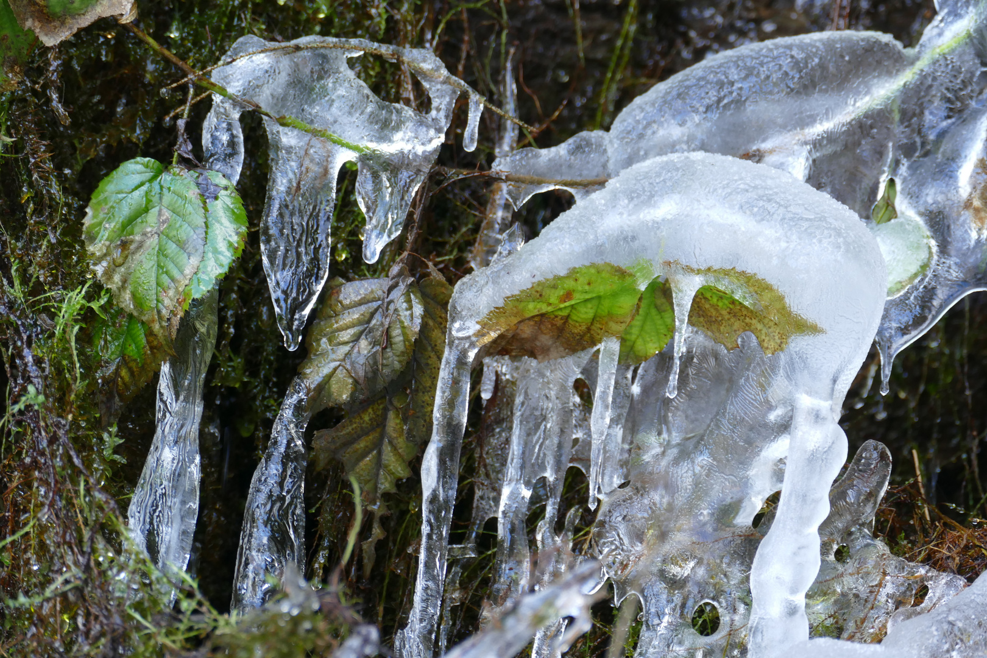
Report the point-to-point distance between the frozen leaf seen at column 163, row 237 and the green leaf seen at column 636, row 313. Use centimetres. 16.7 cm.
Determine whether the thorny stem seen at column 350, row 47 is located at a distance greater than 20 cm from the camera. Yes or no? Yes.
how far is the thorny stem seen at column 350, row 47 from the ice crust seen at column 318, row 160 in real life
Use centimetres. 4.2 cm.
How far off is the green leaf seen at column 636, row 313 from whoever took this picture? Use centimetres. 44.3 cm.
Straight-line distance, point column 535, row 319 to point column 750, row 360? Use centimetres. 8.0 cm.
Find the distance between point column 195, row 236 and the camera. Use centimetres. 43.0 cm.
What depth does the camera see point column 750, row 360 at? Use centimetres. 44.8 cm.
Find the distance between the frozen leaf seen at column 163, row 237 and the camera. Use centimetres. 43.1 cm.
